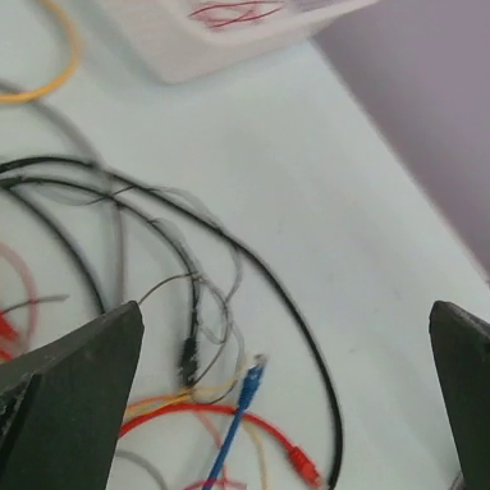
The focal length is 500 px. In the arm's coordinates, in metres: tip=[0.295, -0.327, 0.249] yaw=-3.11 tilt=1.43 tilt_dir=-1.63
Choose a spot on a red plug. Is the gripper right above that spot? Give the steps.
Red plug: at (301, 463)
Spot straight below the gripper: (92, 439)
Offset right in the image ≈ 0.160 m
Offset up in the image ≈ -0.006 m
Image right, in the arm's axes = (cos(yaw), sin(yaw)) = (cos(-3.11), sin(-3.11)) = (-1.000, -0.032)
Image up, in the arm's axes = (-sin(yaw), cos(yaw)) = (0.032, -1.000)
Move = offset right × image right + offset up × image up = 0.160 × (-1.000, -0.032) + (-0.006) × (0.032, -1.000) = (-0.160, 0.001) m
New position = tip + move = (0.295, -0.327) + (-0.160, 0.001) = (0.135, -0.326) m
Length of the move = √((-0.160)² + 0.001²) = 0.160 m
Lined up (within 0.02 m)? 0.160 ≥ 0.02, so no
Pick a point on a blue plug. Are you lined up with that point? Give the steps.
Blue plug: at (250, 387)
Spot straight below the gripper: (92, 439)
Offset right in the image ≈ 0.105 m
Offset up in the image ≈ 0.045 m
Image right, in the arm's axes = (cos(yaw), sin(yaw)) = (cos(-3.11), sin(-3.11)) = (-1.000, -0.032)
Image up, in the arm's axes = (-sin(yaw), cos(yaw)) = (0.032, -1.000)
Move = offset right × image right + offset up × image up = 0.105 × (-1.000, -0.032) + 0.045 × (0.032, -1.000) = (-0.104, -0.048) m
New position = tip + move = (0.295, -0.327) + (-0.104, -0.048) = (0.191, -0.375) m
Length of the move = √((-0.104)² + (-0.048)²) = 0.115 m
Lined up (within 0.02 m)? 0.115 ≥ 0.02, so no
